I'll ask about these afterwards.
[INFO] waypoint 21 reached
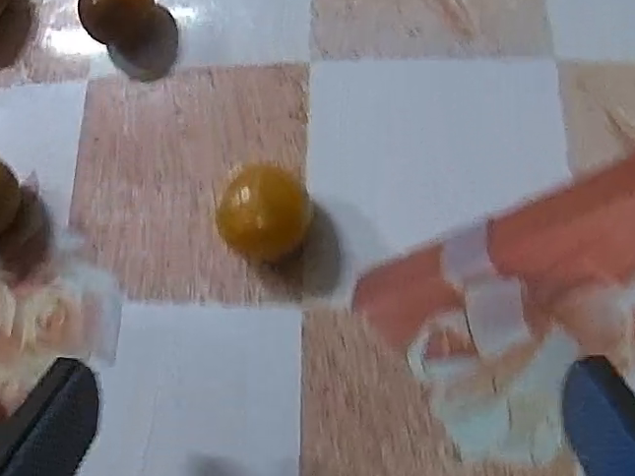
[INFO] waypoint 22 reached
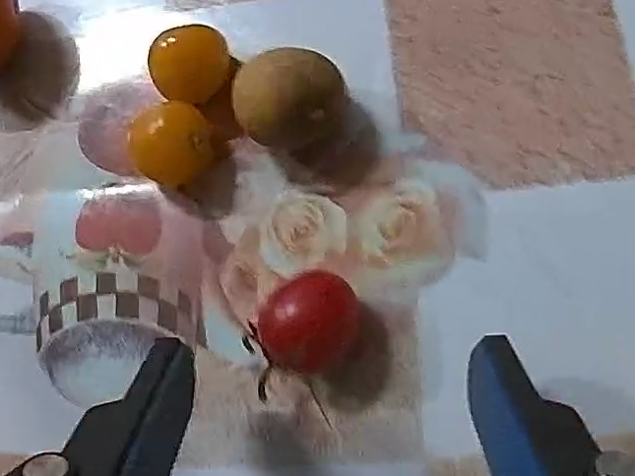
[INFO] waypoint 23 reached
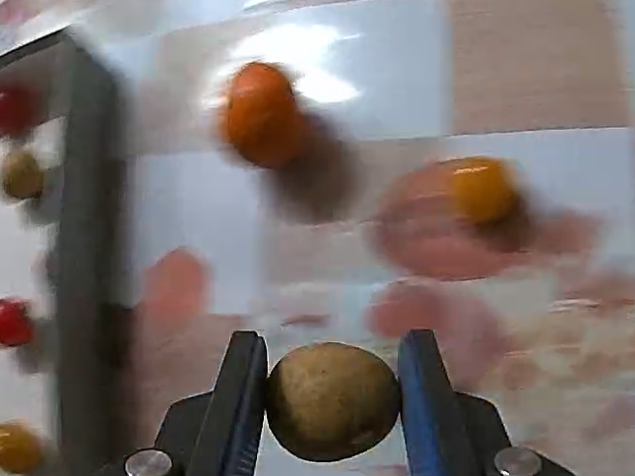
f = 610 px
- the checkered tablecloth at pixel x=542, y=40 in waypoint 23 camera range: 20.7 centimetres
